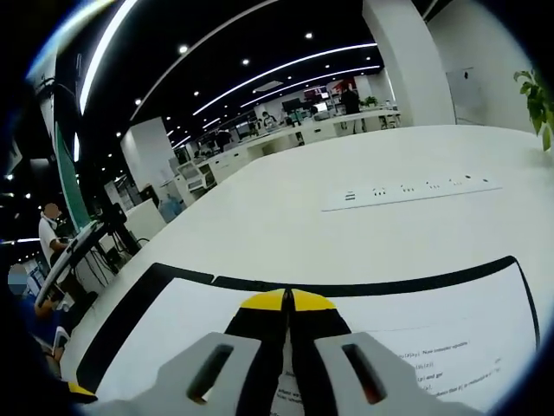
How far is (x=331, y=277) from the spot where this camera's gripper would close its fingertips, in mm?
39

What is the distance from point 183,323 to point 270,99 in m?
6.532

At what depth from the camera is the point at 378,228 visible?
171 millimetres

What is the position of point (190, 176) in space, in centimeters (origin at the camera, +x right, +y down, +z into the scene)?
(-161.4, -62.6, 283.0)

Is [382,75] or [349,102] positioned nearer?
[349,102]

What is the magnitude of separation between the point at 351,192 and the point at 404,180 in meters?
0.091

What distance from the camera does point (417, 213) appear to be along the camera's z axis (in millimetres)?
164

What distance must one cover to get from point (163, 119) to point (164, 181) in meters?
2.046

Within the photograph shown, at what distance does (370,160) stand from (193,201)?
327.3cm

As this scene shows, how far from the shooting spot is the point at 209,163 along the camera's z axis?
256.8 centimetres

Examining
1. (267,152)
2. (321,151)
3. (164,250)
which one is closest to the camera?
(164,250)

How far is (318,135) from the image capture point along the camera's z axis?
1.927 meters

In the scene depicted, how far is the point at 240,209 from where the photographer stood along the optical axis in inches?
13.84

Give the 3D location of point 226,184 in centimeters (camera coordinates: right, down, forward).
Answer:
(-20.5, -10.1, 62.3)

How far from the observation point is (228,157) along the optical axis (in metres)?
2.402

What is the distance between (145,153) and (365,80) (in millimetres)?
7079

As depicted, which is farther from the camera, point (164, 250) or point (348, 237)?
point (164, 250)

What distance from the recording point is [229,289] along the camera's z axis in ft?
0.520

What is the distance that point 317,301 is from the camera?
0.294ft

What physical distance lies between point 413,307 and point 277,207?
0.246m

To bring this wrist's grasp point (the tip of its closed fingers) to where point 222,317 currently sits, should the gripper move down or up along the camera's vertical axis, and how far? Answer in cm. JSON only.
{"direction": "down", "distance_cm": 2.6}

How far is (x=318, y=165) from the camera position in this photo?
1.449 feet

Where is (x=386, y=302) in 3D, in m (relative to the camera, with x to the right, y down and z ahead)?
(0.065, 0.057, 0.093)

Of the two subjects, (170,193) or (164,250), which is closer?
(164,250)

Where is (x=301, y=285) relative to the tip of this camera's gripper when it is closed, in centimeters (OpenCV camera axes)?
(1.1, -0.1, 1.8)

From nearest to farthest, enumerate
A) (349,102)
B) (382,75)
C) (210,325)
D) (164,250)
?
(210,325) < (164,250) < (349,102) < (382,75)

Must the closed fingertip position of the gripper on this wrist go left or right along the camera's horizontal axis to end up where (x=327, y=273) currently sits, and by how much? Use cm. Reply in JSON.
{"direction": "right", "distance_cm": 3.3}
